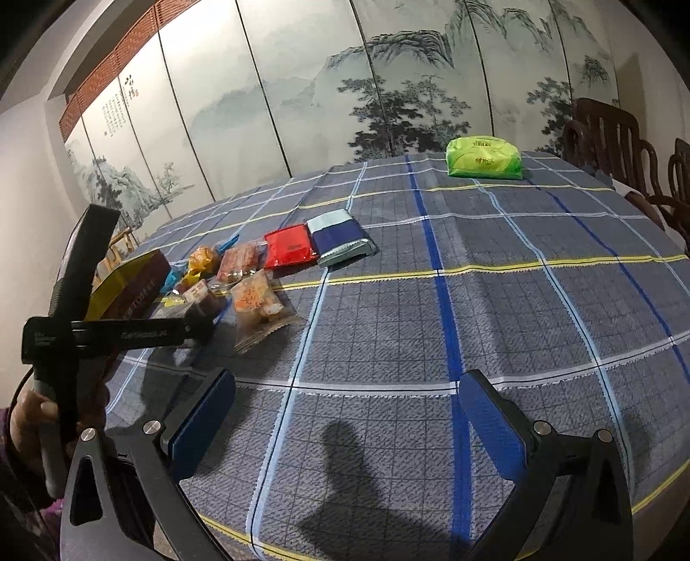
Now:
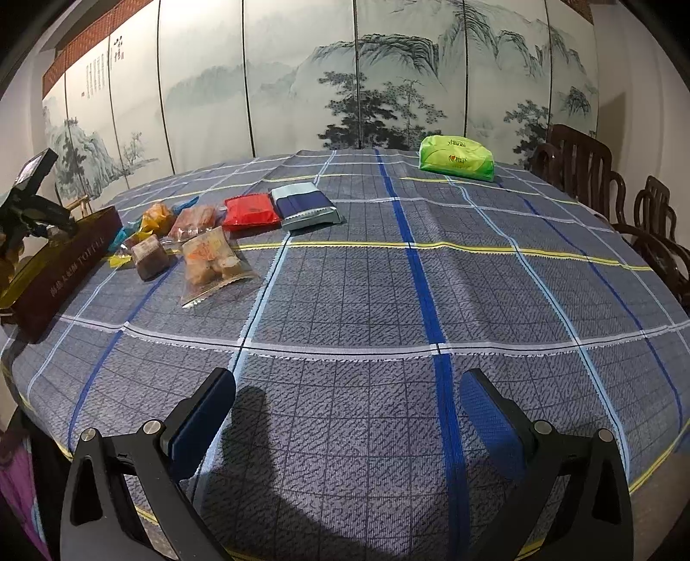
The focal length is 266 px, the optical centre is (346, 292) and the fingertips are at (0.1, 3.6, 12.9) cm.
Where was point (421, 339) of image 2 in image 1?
[443, 375]
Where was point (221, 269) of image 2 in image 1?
[267, 316]
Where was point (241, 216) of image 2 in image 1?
[281, 255]
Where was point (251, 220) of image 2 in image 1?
[291, 259]
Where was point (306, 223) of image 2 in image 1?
[341, 258]
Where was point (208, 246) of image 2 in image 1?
[254, 292]
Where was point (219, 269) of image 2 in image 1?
[266, 315]
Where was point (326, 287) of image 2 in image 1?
[361, 325]
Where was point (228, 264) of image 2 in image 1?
[273, 311]
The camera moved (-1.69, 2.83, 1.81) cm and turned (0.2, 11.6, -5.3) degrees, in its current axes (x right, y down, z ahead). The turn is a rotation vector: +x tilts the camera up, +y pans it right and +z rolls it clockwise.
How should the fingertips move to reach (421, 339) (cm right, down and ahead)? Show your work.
Match in image 1: (443, 375)
Lens distortion: too large to triangulate
Estimated depth ≈ 13.7 cm
Right of the camera ≈ 4.0 cm
Down from the camera ≈ 2.5 cm
From the fingertips = (right, down, depth) - fingertips = (4.0, 2.5, 13.7) - (0.1, 3.6, 12.9) = (3.9, -1.1, 0.8) cm
Would closing now pinch that exact spot? maybe
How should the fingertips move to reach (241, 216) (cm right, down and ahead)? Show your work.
Match in image 1: (281, 255)
Lens distortion: too large to triangulate
Estimated depth ≈ 24.6 cm
Right of the camera ≈ -10.6 cm
Down from the camera ≈ -7.7 cm
From the fingertips = (right, down, depth) - fingertips = (-10.6, -7.7, 24.6) - (0.1, 3.6, 12.9) = (-10.7, -11.3, 11.7) cm
Would closing now pinch that exact spot? no
